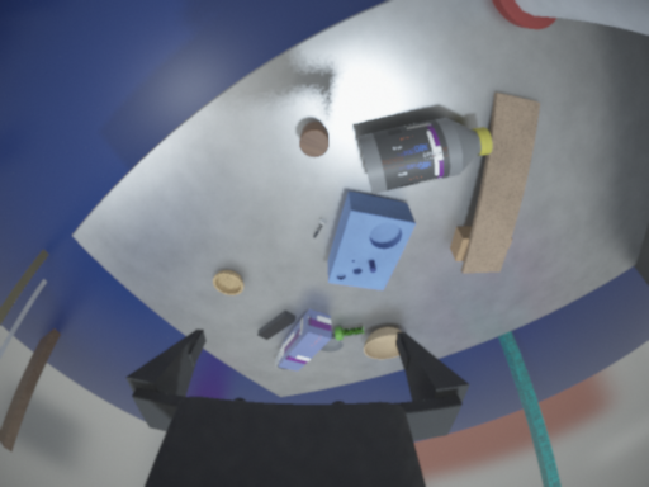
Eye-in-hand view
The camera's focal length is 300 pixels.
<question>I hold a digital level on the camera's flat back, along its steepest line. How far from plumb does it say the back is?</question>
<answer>about 51°</answer>
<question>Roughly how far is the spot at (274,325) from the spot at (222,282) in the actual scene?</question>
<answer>about 12.3 centimeters</answer>
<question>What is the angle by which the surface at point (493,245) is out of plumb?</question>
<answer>about 82°</answer>
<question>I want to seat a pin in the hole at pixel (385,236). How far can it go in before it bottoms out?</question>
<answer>about 1.2 centimeters</answer>
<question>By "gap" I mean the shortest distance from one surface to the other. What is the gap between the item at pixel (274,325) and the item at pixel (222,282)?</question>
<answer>about 8.6 centimeters</answer>
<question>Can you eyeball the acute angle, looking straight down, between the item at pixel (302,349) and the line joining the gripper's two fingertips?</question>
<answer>about 64°</answer>
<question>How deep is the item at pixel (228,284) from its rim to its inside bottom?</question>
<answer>about 0.9 centimeters</answer>
